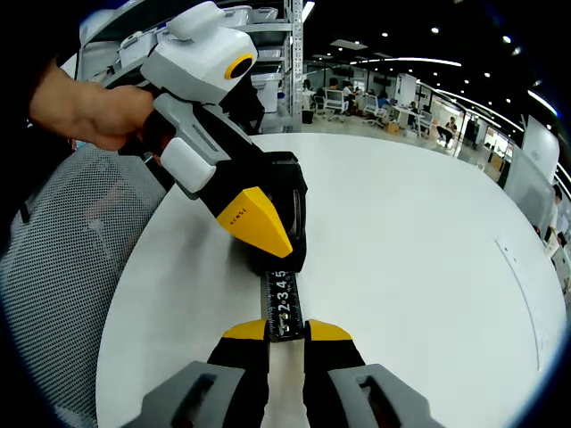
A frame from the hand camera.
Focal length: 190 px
Estimate the real-world distance between the black numbered blade near (x=284, y=299) and point (x=373, y=127). Answer in centimeters.

464 cm

Distance of point (x=385, y=176) from the lens? Answer in centimeters.

31 cm

What distance is the black numbered blade near (x=284, y=299) from the camera at? Answer in centimeters.

12 cm

Find the depth of point (x=340, y=100). Answer in centimeters.

384 cm

